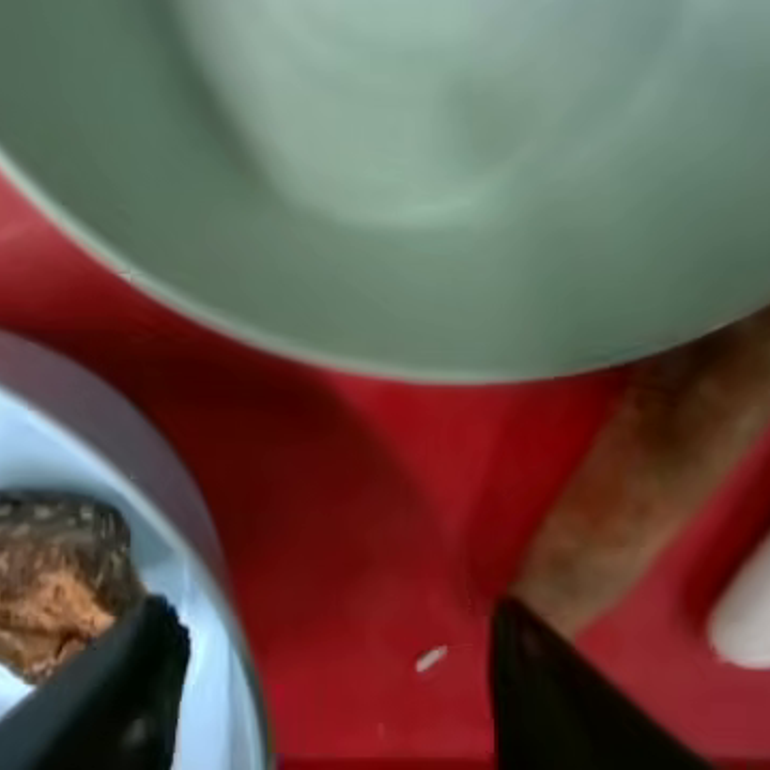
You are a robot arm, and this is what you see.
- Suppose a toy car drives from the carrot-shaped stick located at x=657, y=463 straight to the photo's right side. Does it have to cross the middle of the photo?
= no
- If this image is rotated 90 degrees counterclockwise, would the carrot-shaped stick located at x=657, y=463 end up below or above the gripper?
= above
